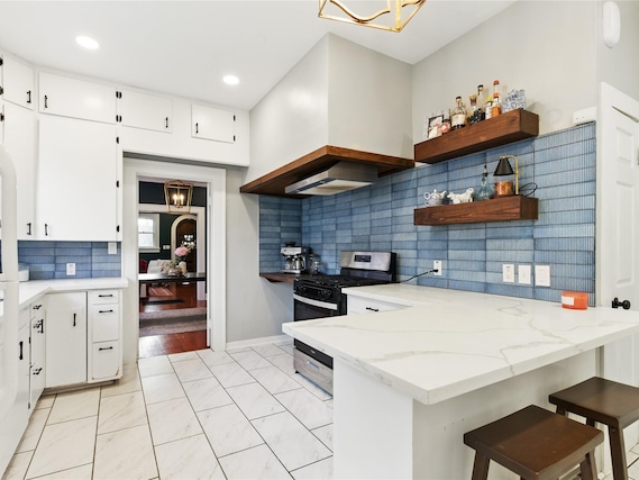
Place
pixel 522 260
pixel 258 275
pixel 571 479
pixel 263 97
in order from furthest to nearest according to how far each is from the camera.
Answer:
1. pixel 258 275
2. pixel 263 97
3. pixel 522 260
4. pixel 571 479

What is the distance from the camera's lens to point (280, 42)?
2549mm

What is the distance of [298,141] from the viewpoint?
2813 mm

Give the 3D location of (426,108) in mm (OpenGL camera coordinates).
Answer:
(835, 1037, -2768)

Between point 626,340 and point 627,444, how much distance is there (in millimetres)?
645

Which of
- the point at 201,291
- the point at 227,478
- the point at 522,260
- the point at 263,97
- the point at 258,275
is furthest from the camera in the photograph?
the point at 201,291

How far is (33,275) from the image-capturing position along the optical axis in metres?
3.06

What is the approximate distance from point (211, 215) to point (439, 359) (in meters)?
3.39

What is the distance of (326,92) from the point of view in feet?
8.06

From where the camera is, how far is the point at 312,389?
290 centimetres

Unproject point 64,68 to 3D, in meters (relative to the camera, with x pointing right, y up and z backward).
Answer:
(-2.17, 1.46, -2.83)

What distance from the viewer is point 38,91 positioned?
2.79 meters

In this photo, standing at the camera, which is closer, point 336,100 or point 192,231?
point 336,100

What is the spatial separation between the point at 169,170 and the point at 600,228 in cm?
359

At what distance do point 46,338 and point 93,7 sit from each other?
242 centimetres

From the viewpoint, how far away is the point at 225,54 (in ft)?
8.85

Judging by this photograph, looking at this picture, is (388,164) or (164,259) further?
(164,259)

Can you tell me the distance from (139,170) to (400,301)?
9.49 feet

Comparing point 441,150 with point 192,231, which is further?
point 192,231

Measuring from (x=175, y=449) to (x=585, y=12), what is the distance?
3.30m

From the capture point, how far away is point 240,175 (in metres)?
4.05

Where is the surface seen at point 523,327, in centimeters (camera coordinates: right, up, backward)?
(80, -34, -139)

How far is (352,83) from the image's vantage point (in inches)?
100
